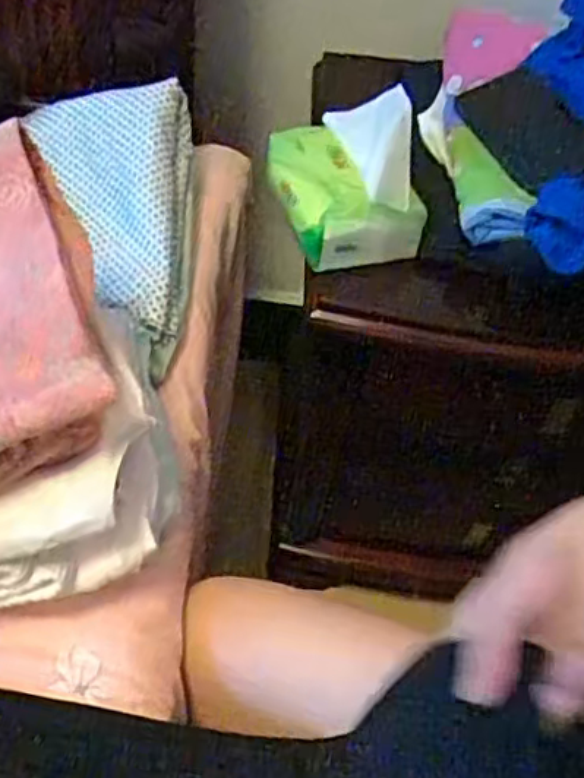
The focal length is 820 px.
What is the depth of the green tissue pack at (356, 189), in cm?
69.9
